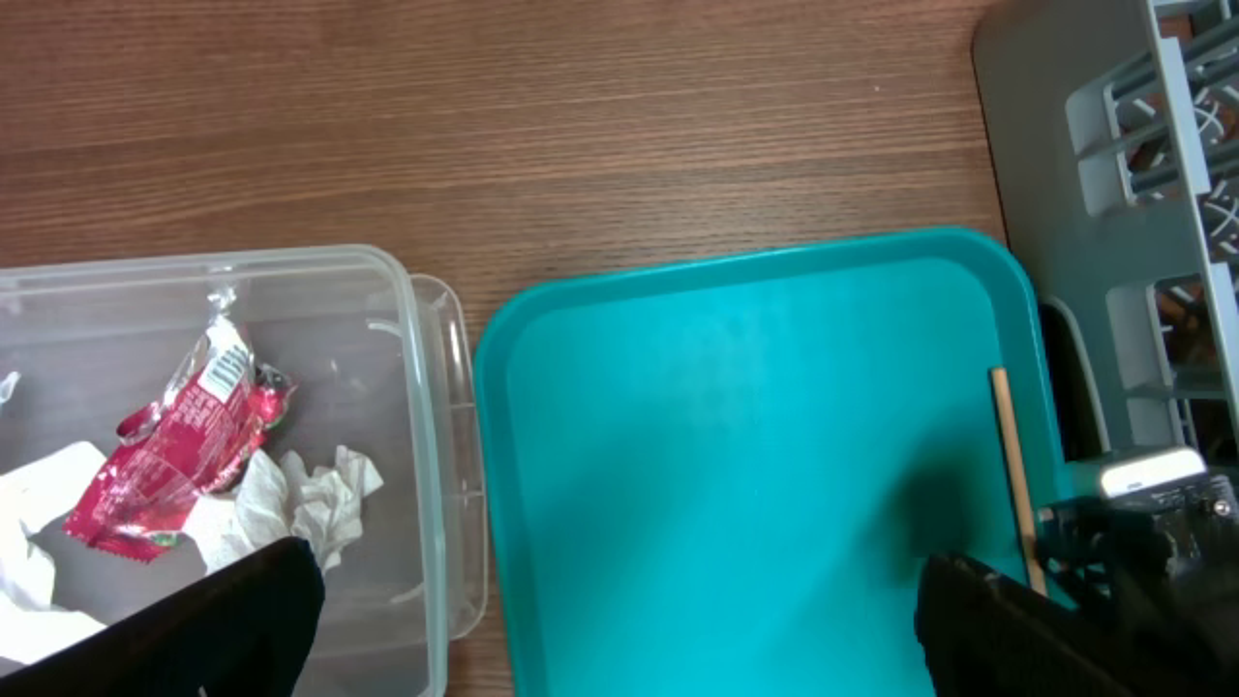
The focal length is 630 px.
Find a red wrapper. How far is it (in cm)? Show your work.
Position in the image: (190, 436)
Edges: (93, 547), (254, 367)
Apparent size = √((254 - 93)² + (547 - 367)²) = 241 px
Physical size ≈ 11.8 cm
Distance from the camera = focal length × physical size / apparent size = 630 × 11.8 / 241 = 30.8 cm
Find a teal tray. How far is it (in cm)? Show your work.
Position in the image: (742, 444)
Edges: (491, 521), (1057, 444)
Apparent size = √((1057 - 491)² + (521 - 444)²) = 571 px
Physical size ≈ 30.4 cm
Distance from the camera = focal length × physical size / apparent size = 630 × 30.4 / 571 = 33.5 cm
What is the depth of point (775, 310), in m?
0.346
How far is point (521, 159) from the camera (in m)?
0.348
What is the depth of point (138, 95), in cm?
34.3
